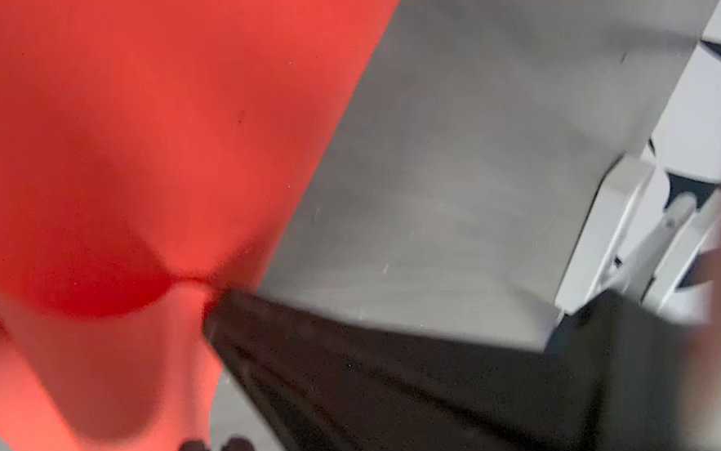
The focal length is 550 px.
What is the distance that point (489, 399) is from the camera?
0.118 metres

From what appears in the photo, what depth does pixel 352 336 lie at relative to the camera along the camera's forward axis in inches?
5.01

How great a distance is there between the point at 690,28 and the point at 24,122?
645 mm

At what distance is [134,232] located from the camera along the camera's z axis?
106 mm

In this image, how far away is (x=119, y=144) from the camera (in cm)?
9.3

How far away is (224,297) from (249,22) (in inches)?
2.49

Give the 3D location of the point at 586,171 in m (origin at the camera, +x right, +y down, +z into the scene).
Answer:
(0.164, -0.042, 0.481)

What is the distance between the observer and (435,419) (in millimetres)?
118

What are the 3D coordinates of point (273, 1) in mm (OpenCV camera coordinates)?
(-18, -44, 110)

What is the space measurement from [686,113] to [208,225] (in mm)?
718

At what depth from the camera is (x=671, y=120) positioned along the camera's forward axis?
727 millimetres

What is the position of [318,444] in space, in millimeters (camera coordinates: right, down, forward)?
(-12, 49, 141)

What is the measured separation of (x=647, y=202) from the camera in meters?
0.721

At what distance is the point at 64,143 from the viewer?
0.084 metres

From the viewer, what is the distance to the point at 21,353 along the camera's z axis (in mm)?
95

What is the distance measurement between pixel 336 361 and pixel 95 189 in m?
0.063
